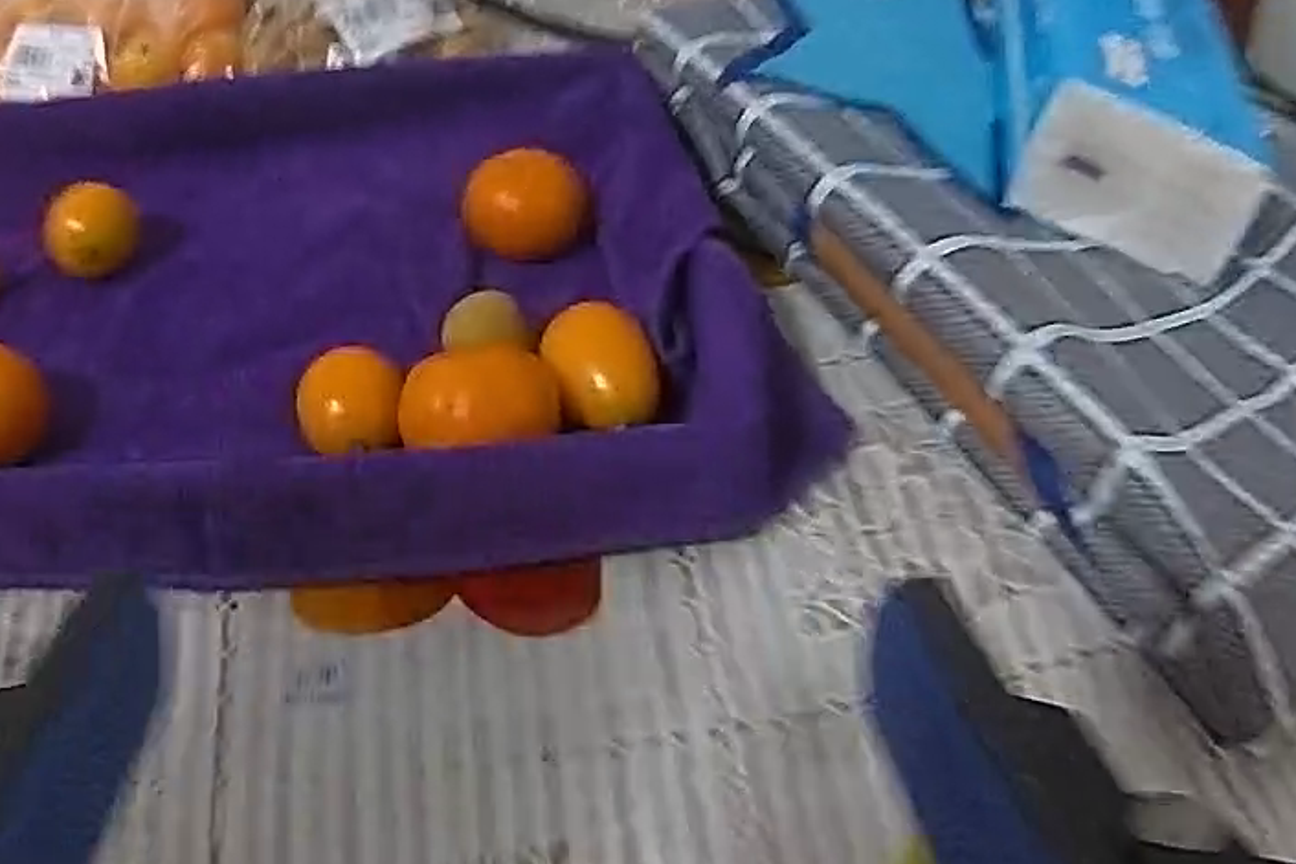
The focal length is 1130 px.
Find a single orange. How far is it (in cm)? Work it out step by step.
Position in the image: (527, 200)
Edges: (461, 205), (590, 205)
Apparent span = 590 − 461 = 129 px
Real span ≈ 4.3 cm
Depth = focal length × real span / apparent span = 1130 × 4.3 / 129 = 37.7 cm
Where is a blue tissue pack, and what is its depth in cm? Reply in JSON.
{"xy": [1118, 107], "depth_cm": 32.3}
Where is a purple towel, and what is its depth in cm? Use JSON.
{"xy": [202, 494], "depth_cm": 27.7}
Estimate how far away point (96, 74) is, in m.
0.48
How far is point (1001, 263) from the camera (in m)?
0.32
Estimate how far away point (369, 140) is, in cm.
44.2
